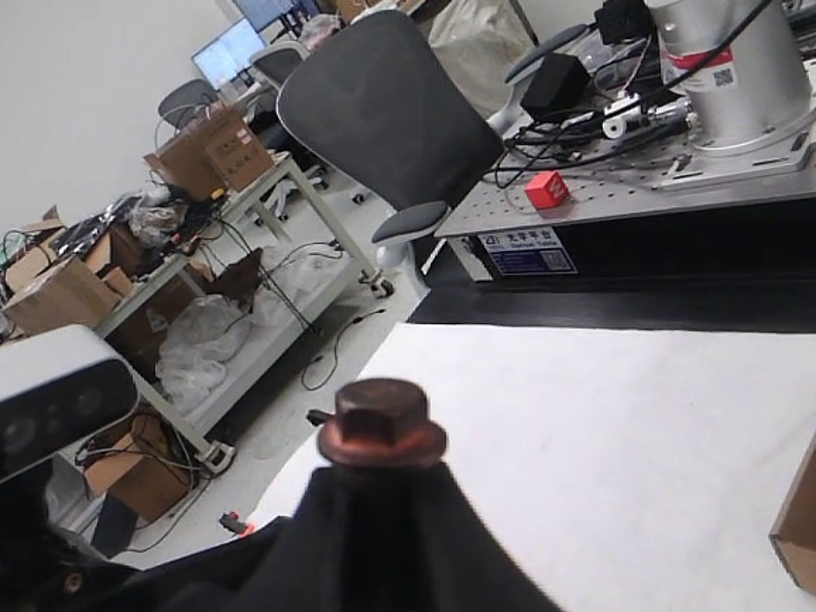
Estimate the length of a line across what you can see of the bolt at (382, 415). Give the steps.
Real span ≈ 1.3 cm
Edge pixels: (382, 380), (382, 467)
Span in pixels = 467 − 380 = 87 px
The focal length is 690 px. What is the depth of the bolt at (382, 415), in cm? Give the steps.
Distance from the camera = focal length × real span ÷ span in pixels = 690 × 1.3 ÷ 87 = 10.3 cm
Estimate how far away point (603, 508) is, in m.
0.489
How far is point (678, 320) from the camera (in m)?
0.613
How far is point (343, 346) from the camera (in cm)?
228.8
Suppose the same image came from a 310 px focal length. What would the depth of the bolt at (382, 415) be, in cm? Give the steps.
Distance from the camera = focal length × real span ÷ span in pixels = 310 × 1.3 ÷ 87 = 4.6 cm
